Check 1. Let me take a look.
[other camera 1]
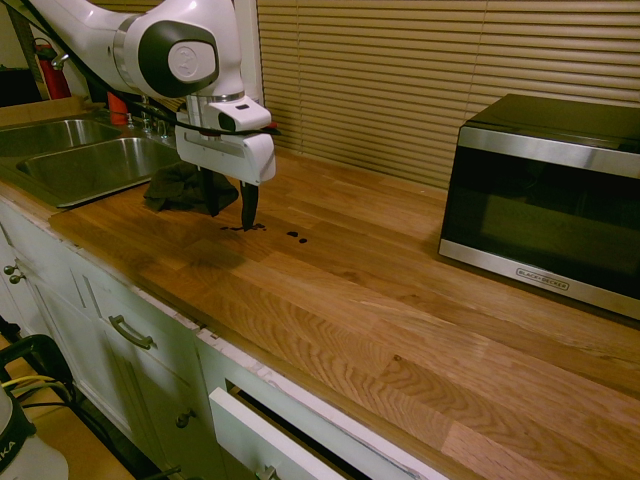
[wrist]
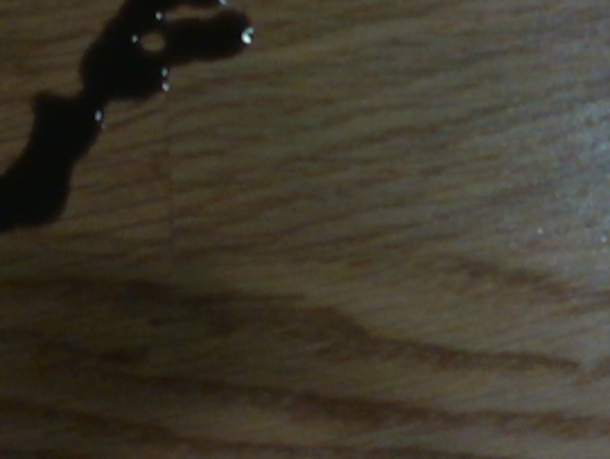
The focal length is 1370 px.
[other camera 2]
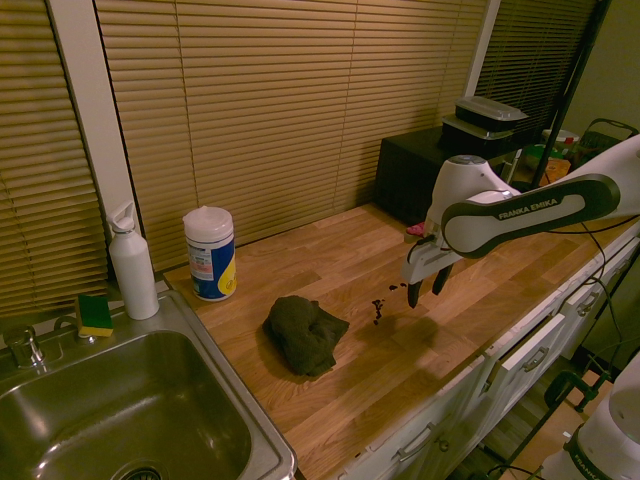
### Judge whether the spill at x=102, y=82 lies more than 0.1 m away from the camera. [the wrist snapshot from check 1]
Yep.

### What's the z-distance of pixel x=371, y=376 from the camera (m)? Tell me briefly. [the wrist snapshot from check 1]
0.208 m from the camera.

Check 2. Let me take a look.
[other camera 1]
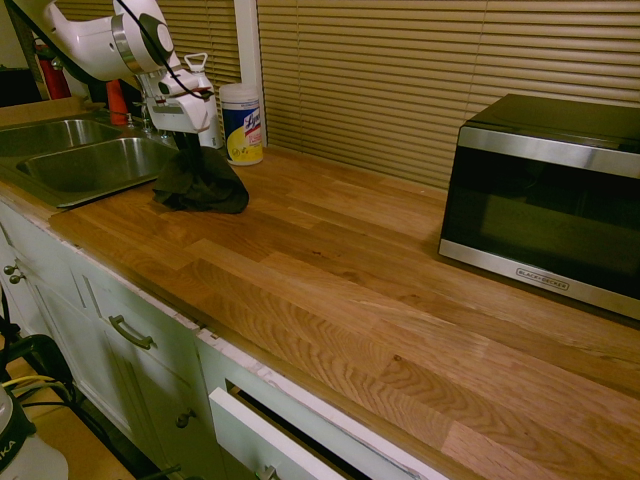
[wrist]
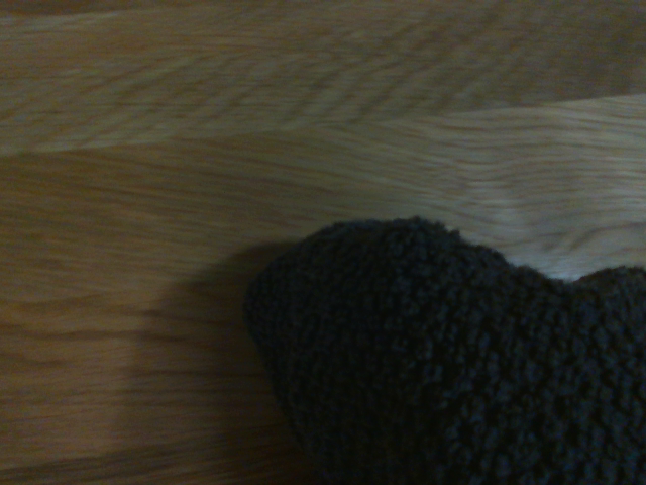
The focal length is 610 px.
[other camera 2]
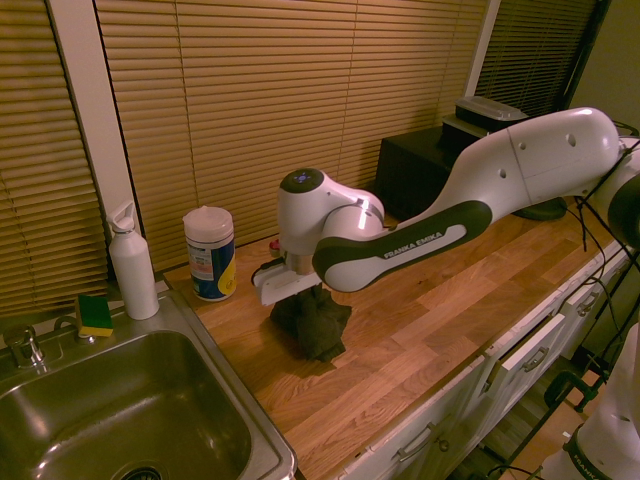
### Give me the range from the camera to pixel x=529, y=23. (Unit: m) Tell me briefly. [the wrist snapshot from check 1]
That's 0.208 m.

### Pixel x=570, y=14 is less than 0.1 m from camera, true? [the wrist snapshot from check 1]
Nope.

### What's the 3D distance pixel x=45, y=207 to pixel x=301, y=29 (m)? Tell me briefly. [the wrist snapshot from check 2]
Roughly 0.105 m.

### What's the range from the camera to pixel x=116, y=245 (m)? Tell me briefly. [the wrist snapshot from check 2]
That's 0.195 m.

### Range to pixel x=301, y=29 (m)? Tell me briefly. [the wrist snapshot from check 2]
Roughly 0.217 m from the viewpoint.

